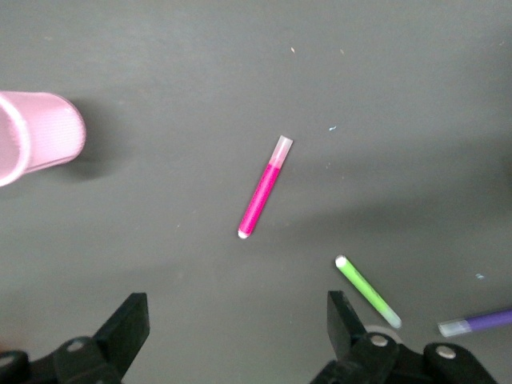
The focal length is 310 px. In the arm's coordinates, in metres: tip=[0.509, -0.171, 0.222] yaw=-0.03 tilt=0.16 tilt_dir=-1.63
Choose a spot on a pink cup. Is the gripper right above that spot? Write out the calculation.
Pink cup: pixel (36, 136)
Spot straight below the gripper: (250, 202)
Error right in the picture ~ -0.189 m
Error up in the picture ~ 0.088 m
Picture right, in the arm's axes = (cos(yaw), sin(yaw)) = (cos(-0.03), sin(-0.03)) = (1.000, -0.030)
Picture up, in the arm's axes = (-sin(yaw), cos(yaw)) = (0.030, 1.000)
Move = error right * picture right + error up * picture up = -0.189 * (1.000, -0.030) + 0.088 * (0.030, 1.000) = (-0.186, 0.094) m
New position = tip + move = (0.509, -0.171) + (-0.186, 0.094) = (0.323, -0.077) m
Distance to move = sqrt((-0.186)**2 + 0.094**2) = 0.208 m
Lined up (within 0.02 m)? 0.208 >= 0.02, so no
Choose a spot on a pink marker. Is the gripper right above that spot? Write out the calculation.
Pink marker: pixel (264, 197)
Spot straight below the gripper: (250, 202)
Error right in the picture ~ 0.017 m
Error up in the picture ~ 0.008 m
Picture right, in the arm's axes = (cos(yaw), sin(yaw)) = (cos(-0.03), sin(-0.03)) = (1.000, -0.030)
Picture up, in the arm's axes = (-sin(yaw), cos(yaw)) = (0.030, 1.000)
Move = error right * picture right + error up * picture up = 0.017 * (1.000, -0.030) + 0.008 * (0.030, 1.000) = (0.017, 0.007) m
New position = tip + move = (0.509, -0.171) + (0.017, 0.007) = (0.526, -0.164) m
Distance to move = sqrt(0.017**2 + 0.007**2) = 0.018 m
Lined up (within 0.02 m)? 0.018 < 0.02, so yes
